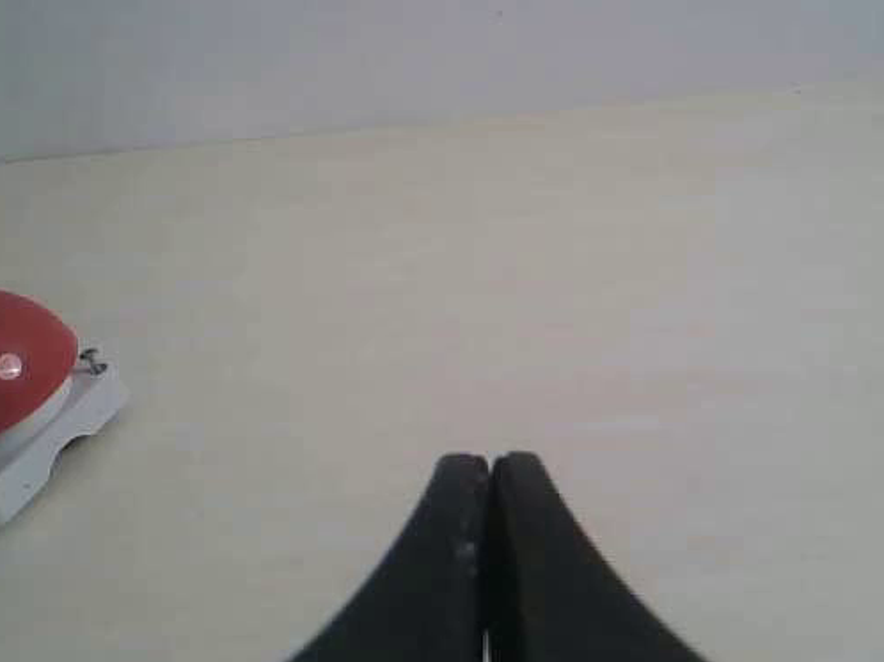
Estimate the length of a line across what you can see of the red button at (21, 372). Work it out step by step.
True size ≈ 9.0 cm
Opposite edges: (21, 295), (21, 513)
Size in pixels = 513 - 295 = 218 px
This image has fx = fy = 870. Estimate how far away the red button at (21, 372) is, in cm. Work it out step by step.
Distance from the camera = focal length · true size / size in pixels = 870 · 9.0 / 218 = 35.9 cm
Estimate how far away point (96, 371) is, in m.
0.39
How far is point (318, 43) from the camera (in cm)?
64.0
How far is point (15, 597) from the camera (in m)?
0.33
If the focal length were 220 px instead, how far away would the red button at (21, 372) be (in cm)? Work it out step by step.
Distance from the camera = focal length · true size / size in pixels = 220 · 9.0 / 218 = 9.1 cm
